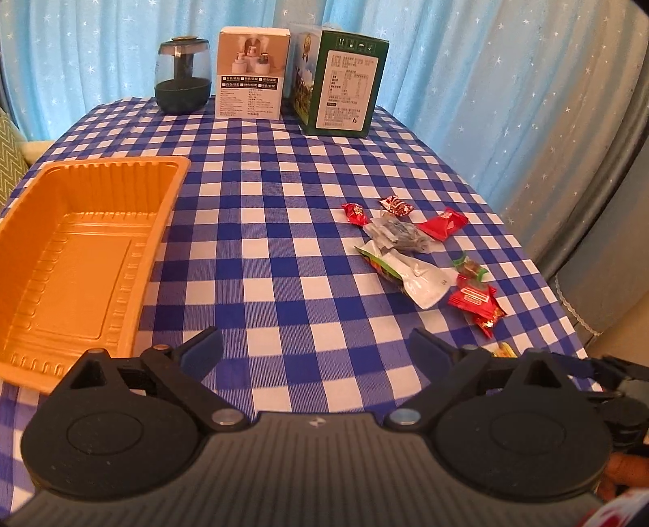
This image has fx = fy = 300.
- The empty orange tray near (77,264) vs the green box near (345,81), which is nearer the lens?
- The empty orange tray.
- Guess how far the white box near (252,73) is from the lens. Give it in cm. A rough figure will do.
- 49 centimeters.
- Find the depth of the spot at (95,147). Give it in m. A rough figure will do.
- 0.41 meters.
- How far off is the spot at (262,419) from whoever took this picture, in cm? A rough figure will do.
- 6 centimeters.
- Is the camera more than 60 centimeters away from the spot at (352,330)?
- Nope.
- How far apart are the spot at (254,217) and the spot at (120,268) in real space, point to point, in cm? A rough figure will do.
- 17 centimeters.
